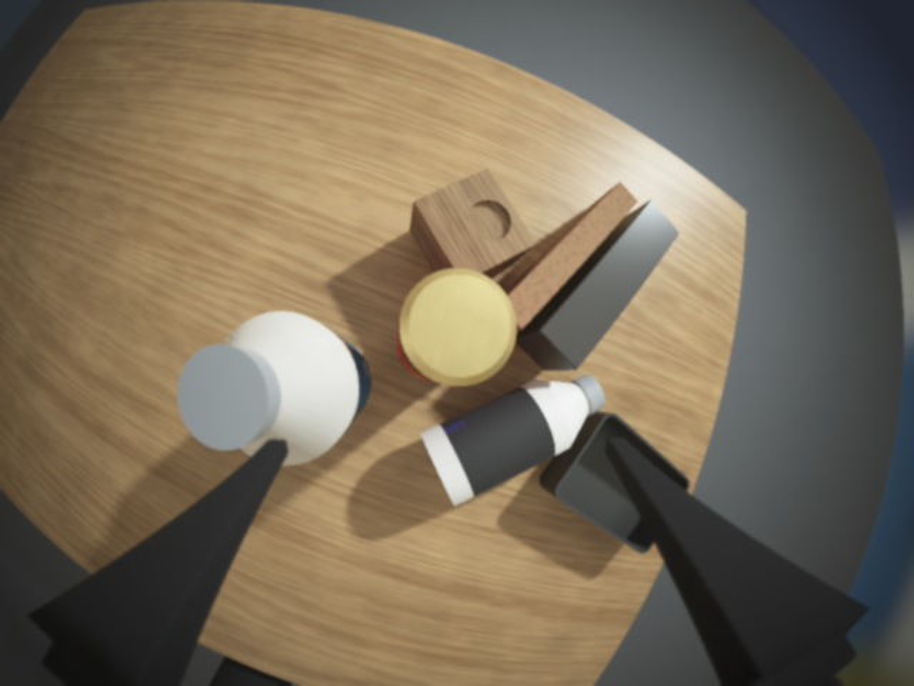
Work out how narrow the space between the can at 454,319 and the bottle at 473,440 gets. About 2.7 centimeters.
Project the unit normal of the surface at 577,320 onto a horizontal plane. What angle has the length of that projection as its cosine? About 90°.
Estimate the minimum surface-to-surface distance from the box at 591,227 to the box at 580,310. About 0.6 centimeters.
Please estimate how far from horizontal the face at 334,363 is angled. About 62°.
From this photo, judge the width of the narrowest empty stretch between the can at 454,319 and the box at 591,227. About 1.8 centimeters.
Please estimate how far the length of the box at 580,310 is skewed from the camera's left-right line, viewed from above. About 46°.
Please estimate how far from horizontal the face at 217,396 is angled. About 0°.
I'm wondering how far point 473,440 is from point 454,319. About 10.7 centimeters.
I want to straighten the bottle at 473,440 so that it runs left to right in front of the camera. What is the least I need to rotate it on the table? About 24°.
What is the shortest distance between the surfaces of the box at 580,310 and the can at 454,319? About 3.9 centimeters.
